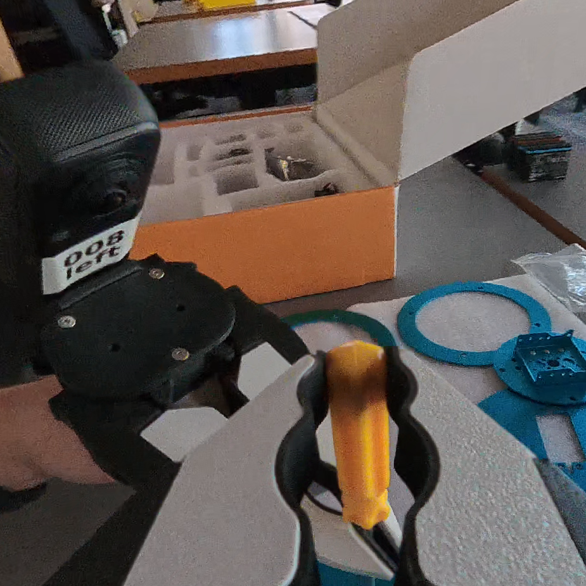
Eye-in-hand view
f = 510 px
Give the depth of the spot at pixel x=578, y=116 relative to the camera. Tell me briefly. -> 343.2 centimetres from the camera.
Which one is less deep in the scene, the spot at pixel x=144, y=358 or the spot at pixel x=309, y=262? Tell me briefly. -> The spot at pixel x=144, y=358, it seems.
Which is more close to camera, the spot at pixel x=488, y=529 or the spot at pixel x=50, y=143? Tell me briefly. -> The closer one is the spot at pixel x=488, y=529.
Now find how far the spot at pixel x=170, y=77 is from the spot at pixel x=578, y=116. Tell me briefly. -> Looks like 300.2 centimetres.
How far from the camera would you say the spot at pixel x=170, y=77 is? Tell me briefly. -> I'd estimate 144.9 centimetres.
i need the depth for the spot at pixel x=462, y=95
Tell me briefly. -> 42.4 centimetres from the camera.
